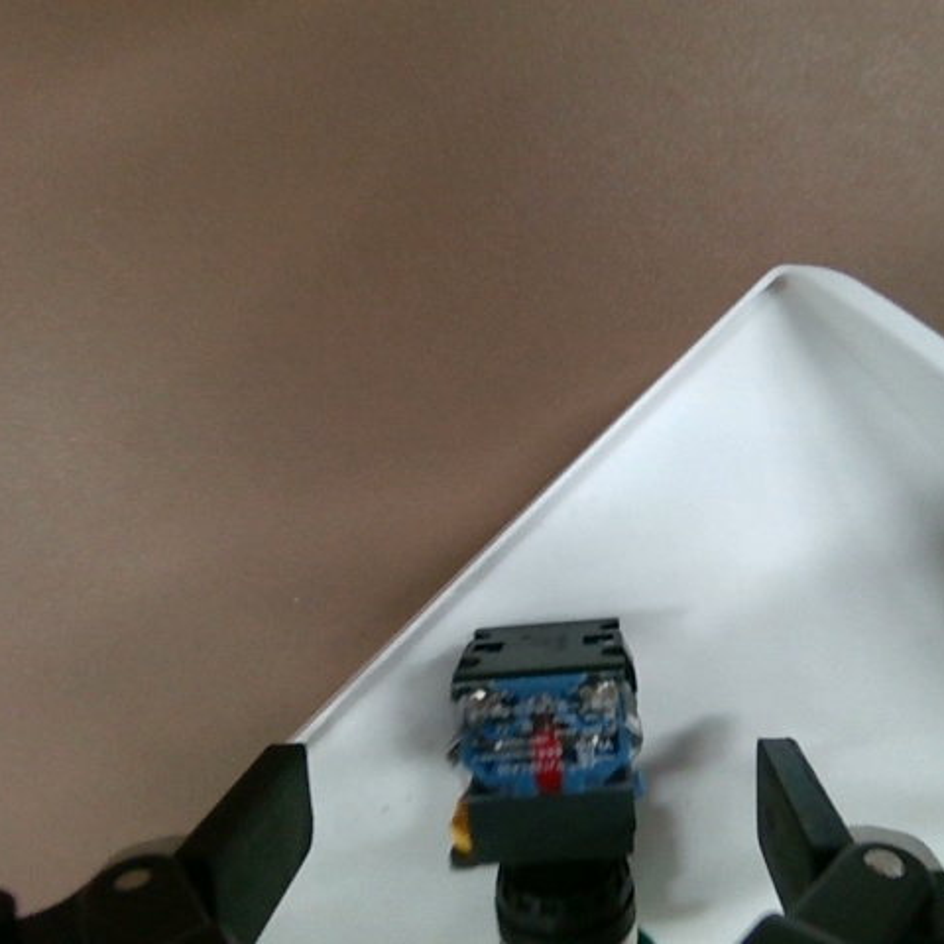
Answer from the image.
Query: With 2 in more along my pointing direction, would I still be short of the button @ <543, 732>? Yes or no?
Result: no
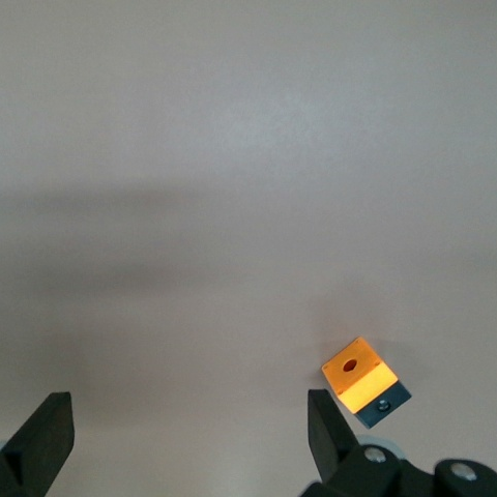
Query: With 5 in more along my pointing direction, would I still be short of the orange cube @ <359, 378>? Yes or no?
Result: yes
